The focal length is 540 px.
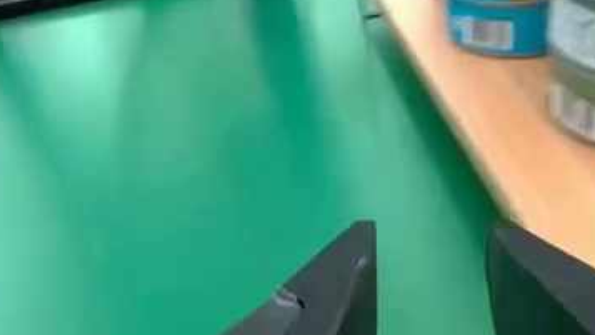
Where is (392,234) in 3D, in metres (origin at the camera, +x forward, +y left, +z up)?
(0.262, -0.046, -0.032)

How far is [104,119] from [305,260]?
25.6 cm

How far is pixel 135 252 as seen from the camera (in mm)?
304

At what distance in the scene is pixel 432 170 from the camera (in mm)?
293

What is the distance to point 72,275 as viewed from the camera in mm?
302

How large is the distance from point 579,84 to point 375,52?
0.820 ft

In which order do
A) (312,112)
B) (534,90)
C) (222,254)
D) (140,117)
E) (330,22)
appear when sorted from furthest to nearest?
(330,22)
(140,117)
(312,112)
(222,254)
(534,90)

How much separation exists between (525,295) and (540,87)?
20.1 cm

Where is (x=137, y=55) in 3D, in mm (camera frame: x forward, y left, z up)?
(551, 152, 108)

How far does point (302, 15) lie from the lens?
0.547m

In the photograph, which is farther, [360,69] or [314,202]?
[360,69]

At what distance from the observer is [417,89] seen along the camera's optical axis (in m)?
0.372

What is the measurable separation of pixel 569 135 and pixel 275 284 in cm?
14.7

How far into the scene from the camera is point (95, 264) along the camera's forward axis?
0.305 metres

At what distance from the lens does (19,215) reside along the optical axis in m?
0.364

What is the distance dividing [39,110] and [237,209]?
267 millimetres

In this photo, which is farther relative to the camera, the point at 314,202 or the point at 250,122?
the point at 250,122

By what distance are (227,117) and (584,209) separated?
10.79 inches

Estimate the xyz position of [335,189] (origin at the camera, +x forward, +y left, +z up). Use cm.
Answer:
(30.3, -2.2, -1.2)

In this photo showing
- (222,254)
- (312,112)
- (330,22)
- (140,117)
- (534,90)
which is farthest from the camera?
(330,22)

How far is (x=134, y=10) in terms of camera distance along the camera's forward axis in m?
0.673

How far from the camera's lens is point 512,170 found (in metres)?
0.211

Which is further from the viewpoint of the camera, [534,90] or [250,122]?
[250,122]
